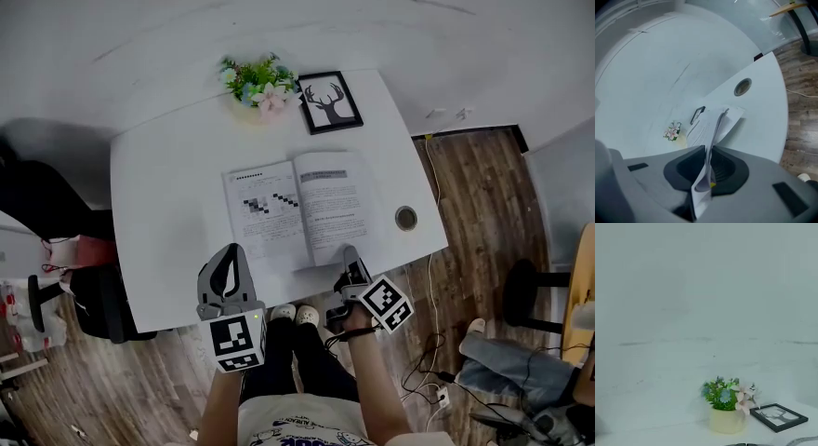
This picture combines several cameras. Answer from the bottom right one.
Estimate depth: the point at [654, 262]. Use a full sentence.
The camera sees the point at [654, 262] at a depth of 0.565 metres.
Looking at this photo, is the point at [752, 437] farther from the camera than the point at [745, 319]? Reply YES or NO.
NO
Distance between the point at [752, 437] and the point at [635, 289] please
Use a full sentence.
In the real scene, the point at [752, 437] and the point at [635, 289] are separated by 0.640 metres, point to point.
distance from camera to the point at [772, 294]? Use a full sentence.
The distance from the camera to the point at [772, 294] comes out to 0.643 metres.
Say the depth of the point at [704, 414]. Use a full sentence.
The range from the camera to the point at [704, 414] is 0.504 metres.
